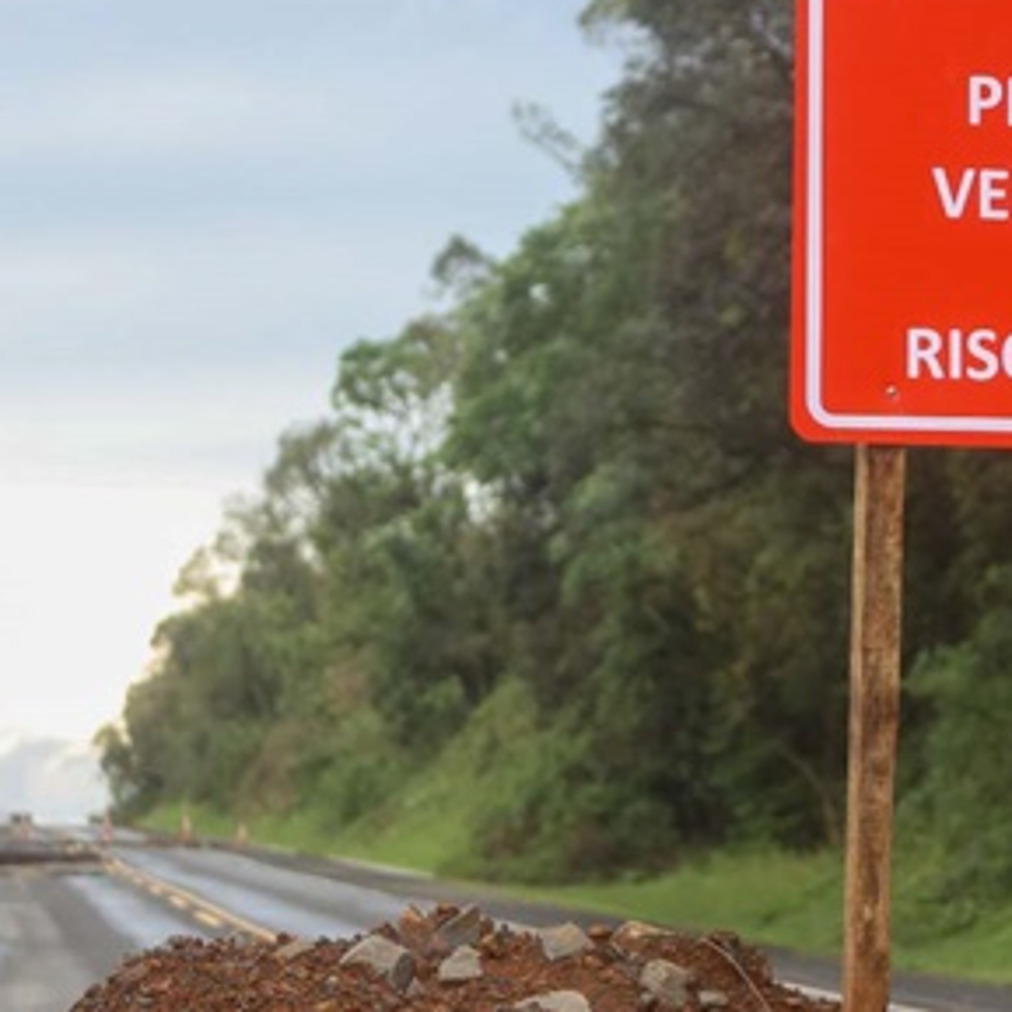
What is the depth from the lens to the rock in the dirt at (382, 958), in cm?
1000.0
